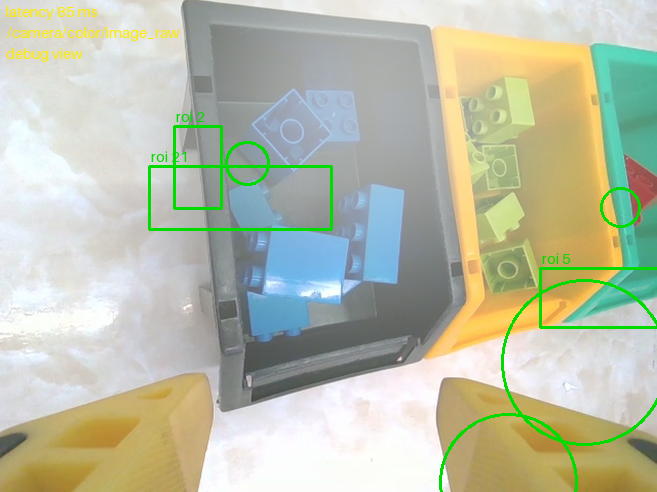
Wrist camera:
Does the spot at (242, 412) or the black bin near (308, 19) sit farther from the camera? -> The spot at (242, 412) is deeper.
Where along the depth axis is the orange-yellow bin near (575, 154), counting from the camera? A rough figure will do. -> I'd estimate 25 cm.
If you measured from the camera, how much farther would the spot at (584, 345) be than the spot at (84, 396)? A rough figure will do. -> Around 14 cm deeper.
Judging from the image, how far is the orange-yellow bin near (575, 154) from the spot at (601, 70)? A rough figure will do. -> I get 5 cm.
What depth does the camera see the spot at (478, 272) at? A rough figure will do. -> Roughly 20 cm from the viewpoint.
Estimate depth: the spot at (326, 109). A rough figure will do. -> 24 cm, roughly.
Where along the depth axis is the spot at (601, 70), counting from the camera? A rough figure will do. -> The depth is 25 cm.
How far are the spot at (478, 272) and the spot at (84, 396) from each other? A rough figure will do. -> They're about 21 cm apart.
